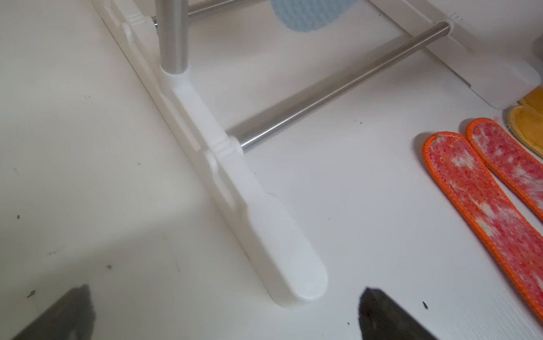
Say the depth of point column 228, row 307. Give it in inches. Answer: 8.3 inches.
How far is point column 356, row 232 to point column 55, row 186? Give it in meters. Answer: 0.260 meters.
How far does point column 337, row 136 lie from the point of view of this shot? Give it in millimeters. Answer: 307 millimeters.
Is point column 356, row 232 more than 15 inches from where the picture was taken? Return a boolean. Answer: False
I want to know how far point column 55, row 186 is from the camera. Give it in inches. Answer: 8.0 inches.
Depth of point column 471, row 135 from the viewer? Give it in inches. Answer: 13.8 inches.
